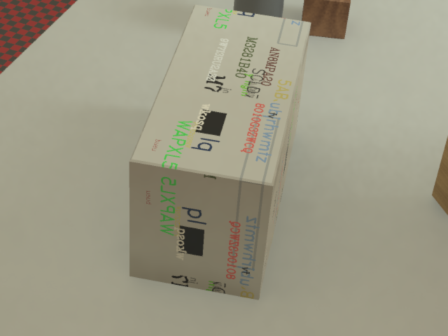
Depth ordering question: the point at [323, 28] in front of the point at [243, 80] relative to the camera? no
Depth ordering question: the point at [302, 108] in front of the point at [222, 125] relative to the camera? no
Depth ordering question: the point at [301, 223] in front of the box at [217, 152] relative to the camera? no
